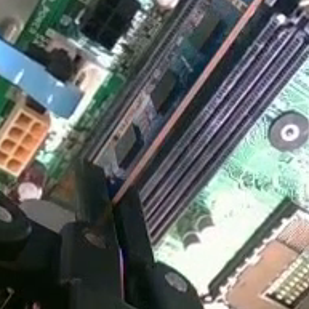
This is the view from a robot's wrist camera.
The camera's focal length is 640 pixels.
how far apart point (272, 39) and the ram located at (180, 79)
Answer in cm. Roughly 2.6 cm.
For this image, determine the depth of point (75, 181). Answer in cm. Around 14.9 cm.
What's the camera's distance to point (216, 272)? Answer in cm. Maybe 21.0 cm.
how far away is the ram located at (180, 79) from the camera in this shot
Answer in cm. That's 17.5 cm.
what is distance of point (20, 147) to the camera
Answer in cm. It's 17.4 cm away.
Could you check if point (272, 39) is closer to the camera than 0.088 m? nope
